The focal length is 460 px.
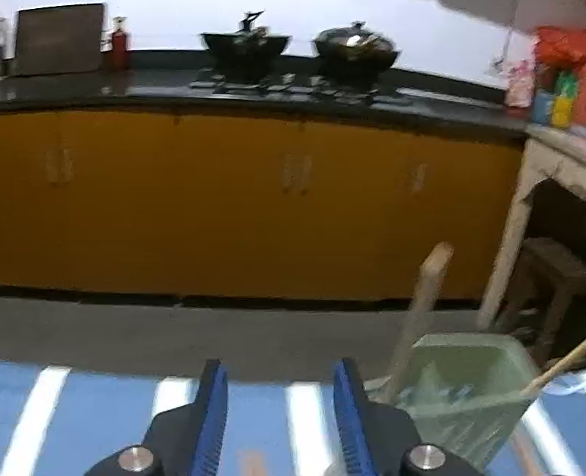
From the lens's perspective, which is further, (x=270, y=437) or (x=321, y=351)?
(x=321, y=351)

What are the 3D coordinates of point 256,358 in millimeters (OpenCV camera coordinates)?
(-117, 382, 1402)

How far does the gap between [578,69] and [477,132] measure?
786 millimetres

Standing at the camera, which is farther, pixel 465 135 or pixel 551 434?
pixel 465 135

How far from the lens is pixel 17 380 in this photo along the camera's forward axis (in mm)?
390

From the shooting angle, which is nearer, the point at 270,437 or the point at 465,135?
the point at 270,437

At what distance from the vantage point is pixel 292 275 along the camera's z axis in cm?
157.5

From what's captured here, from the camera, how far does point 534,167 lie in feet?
4.375

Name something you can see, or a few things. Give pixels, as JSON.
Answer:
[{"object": "pale green utensil holder", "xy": [468, 395]}, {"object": "flat wooden spatula handle", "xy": [420, 313]}]

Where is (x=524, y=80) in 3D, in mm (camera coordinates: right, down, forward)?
(1048, -726, 1782)

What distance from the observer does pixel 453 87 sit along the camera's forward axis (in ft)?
6.119

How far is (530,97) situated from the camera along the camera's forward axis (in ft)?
5.914

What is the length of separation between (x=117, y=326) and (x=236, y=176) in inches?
25.90

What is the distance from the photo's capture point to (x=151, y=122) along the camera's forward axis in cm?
127.6

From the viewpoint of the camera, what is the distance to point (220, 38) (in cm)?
137.3

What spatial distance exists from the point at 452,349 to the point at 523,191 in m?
1.300

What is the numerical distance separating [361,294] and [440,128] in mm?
658

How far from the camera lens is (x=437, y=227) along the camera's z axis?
5.044ft
